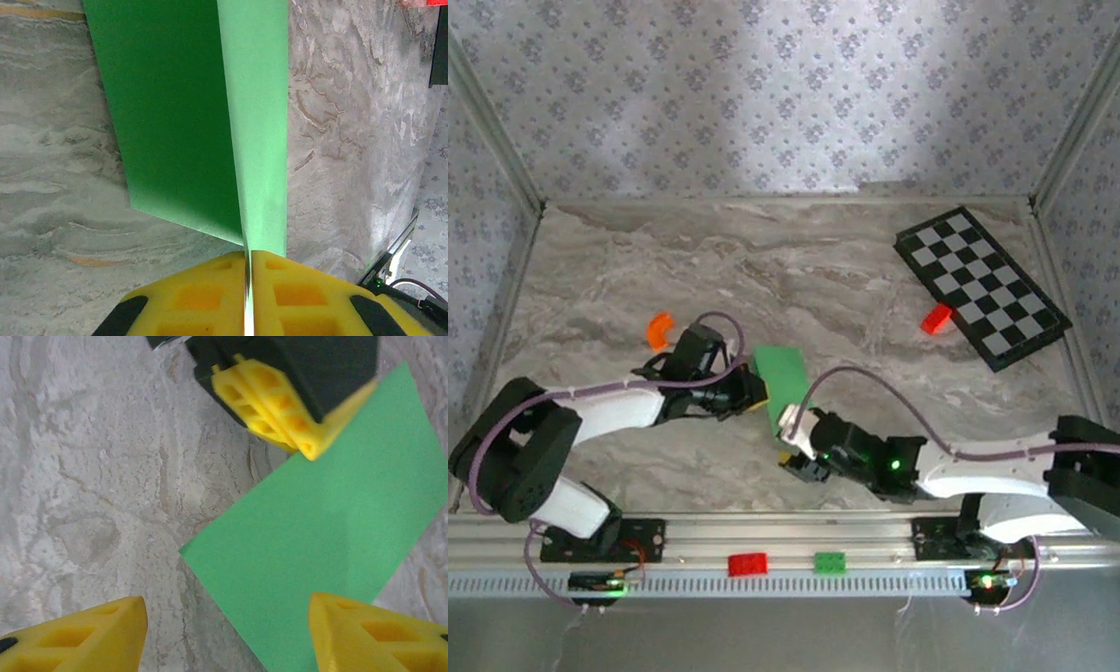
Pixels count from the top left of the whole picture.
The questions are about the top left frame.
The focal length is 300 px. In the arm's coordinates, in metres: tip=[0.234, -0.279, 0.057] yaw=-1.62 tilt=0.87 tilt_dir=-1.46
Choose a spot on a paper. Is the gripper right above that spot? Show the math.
Paper: at (173, 111)
Going straight down, the gripper lands at: (166, 220)
Error right in the image ~ -0.012 m (as if seen from straight overhead; perspective puts the point's pixel right of the landing spot)
Error up in the image ~ 0.049 m
Image right, in the arm's axes = (cos(yaw), sin(yaw)) = (cos(-1.62), sin(-1.62)) = (-0.049, -0.999)
Image up, in the arm's axes = (-sin(yaw), cos(yaw)) = (0.999, -0.049)
Move = error right * image right + error up * image up = -0.012 * (-0.049, -0.999) + 0.049 * (0.999, -0.049) = (0.050, 0.010) m
Target = tip + move = (0.234, -0.279) + (0.050, 0.010) = (0.284, -0.269) m
Length of the move = sqrt(0.050**2 + 0.010**2) = 0.051 m
Lined up (within 0.02 m)? 0.051 >= 0.02, so no
